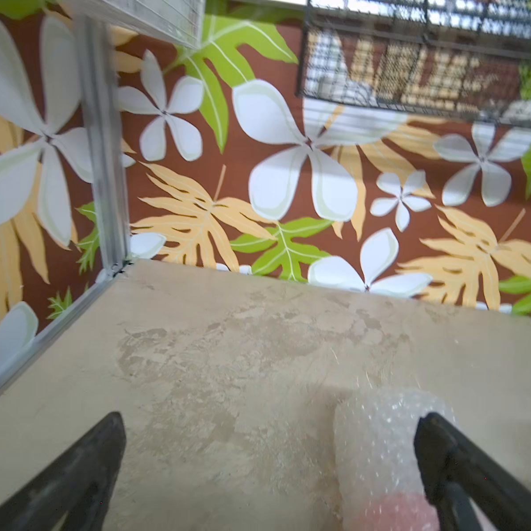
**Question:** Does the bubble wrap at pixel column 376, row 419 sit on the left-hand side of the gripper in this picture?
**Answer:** No

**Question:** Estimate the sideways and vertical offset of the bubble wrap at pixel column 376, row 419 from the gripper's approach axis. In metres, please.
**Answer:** Right 0.075 m, down 0.105 m

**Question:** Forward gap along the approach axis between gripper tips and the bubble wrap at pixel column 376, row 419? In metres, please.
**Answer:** 0.082 m

